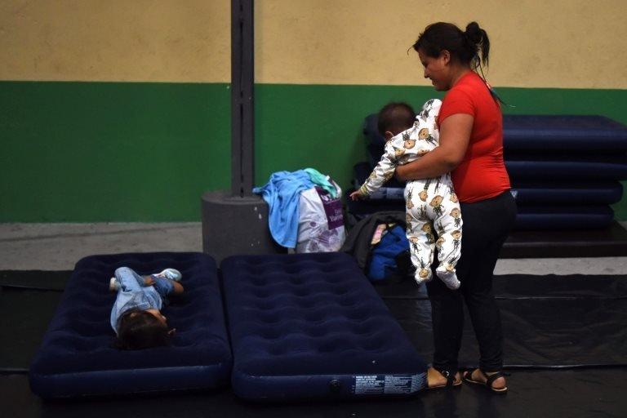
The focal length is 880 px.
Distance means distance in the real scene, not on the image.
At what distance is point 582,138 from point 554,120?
1.24ft

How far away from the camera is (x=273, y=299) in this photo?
422 centimetres

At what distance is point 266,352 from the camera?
3629 mm

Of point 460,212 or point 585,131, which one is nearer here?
point 460,212

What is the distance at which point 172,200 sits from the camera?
6.25 meters

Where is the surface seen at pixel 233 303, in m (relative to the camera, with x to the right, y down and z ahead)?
(-0.38, 0.45, 4.18)

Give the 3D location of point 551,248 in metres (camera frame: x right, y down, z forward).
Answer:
(1.52, 0.25, 5.61)

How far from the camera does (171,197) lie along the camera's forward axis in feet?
20.5

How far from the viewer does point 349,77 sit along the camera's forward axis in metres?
6.11

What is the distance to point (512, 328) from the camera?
14.4 ft

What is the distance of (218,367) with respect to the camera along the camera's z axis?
3.59 meters

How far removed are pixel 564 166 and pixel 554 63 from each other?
91cm

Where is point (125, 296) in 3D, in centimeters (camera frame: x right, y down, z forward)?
(-82, 38, 383)

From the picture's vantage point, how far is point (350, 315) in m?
4.05

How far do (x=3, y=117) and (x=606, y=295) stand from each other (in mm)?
4091

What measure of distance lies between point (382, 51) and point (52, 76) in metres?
2.27

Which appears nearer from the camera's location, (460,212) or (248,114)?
(460,212)

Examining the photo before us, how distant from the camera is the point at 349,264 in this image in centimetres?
468

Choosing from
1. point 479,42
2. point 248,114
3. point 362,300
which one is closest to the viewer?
point 479,42

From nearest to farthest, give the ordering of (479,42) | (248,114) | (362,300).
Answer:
(479,42)
(362,300)
(248,114)

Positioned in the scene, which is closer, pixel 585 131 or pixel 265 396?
pixel 265 396

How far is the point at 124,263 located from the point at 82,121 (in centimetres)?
182

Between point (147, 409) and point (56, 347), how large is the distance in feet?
1.51
